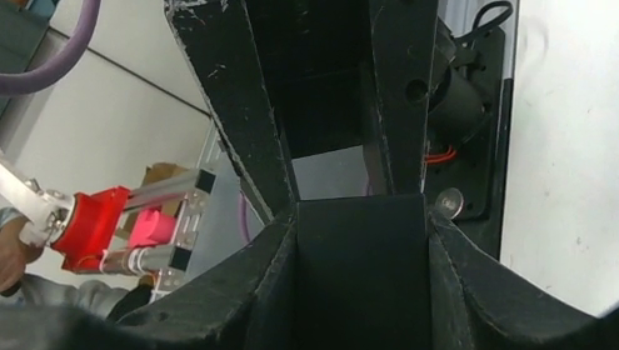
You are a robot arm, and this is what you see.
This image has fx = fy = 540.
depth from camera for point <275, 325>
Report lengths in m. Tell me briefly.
The range from the camera to point <275, 325> is 0.100 m.
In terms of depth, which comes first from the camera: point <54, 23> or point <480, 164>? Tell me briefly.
Comparing how far point <54, 23> and point <480, 164> are from the camera, the nearer is point <480, 164>.
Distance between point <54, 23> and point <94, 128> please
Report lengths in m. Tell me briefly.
A straight line from point <54, 23> to point <94, 128> would be 0.439 m long.
